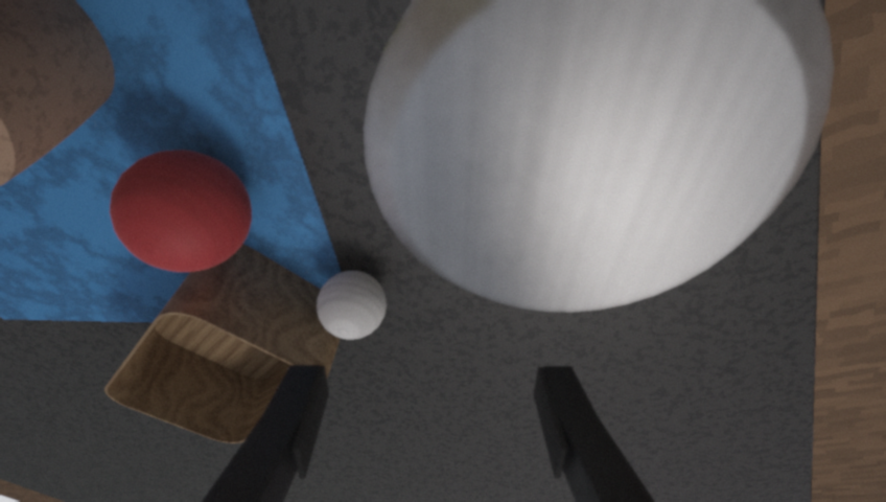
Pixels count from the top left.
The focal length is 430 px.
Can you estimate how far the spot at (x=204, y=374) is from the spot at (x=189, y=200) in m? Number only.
0.214

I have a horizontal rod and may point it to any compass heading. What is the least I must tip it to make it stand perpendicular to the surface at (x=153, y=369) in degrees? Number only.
0

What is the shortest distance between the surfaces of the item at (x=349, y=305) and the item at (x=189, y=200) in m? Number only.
0.049

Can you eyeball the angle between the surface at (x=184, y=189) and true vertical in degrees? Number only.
25

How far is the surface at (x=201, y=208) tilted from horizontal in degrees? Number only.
62

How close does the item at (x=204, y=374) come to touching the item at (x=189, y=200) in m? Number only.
0.016

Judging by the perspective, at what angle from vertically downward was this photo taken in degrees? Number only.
43

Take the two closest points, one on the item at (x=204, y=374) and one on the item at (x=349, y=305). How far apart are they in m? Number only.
0.007

